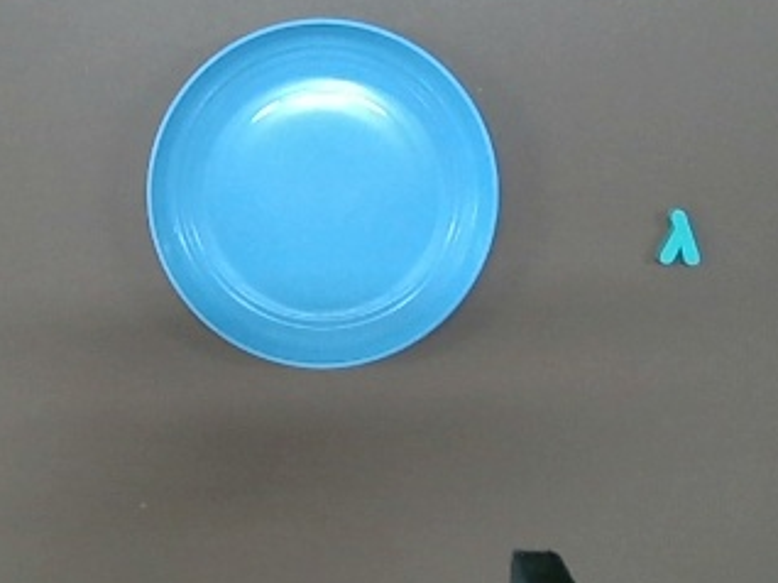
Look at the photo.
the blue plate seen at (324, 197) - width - 0.200 meters
